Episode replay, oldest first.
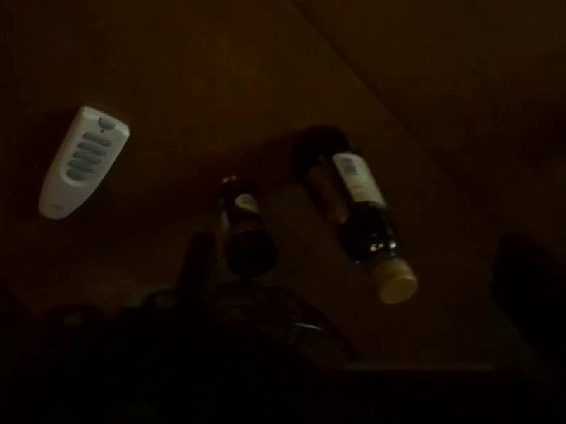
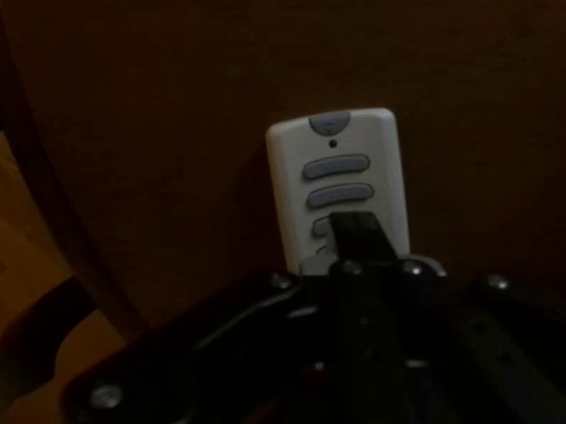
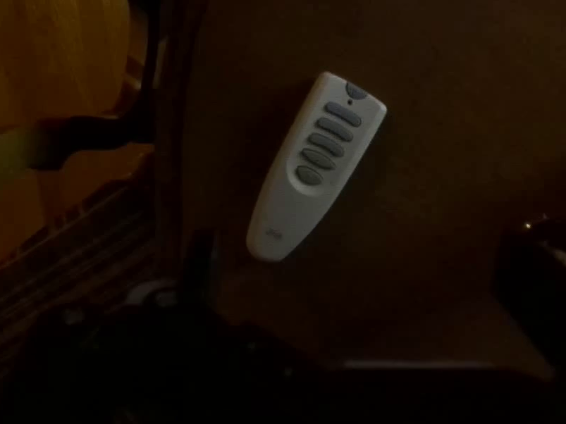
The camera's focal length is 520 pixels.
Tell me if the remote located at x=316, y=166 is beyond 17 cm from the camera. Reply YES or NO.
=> YES.
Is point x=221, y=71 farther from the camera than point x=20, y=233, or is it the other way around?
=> Point x=20, y=233.
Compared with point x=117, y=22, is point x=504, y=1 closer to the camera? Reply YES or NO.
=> YES.
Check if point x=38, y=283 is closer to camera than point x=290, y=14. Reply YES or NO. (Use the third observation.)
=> NO.
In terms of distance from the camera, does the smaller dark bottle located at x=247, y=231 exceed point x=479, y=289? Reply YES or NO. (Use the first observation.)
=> NO.
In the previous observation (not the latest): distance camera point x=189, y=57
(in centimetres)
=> Around 20.8 cm.
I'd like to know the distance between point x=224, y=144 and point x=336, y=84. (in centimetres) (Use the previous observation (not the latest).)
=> Around 5.3 cm.
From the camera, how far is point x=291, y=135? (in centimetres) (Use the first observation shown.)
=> Around 56.2 cm.
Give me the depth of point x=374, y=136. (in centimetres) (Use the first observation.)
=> Around 59.1 cm.
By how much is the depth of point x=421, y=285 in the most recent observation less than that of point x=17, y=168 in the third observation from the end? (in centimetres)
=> 11.4 cm.
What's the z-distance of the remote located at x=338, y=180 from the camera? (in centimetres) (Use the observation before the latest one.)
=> Around 19.9 cm.
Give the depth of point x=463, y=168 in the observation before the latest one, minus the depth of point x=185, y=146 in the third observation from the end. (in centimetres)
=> -31.2 cm.
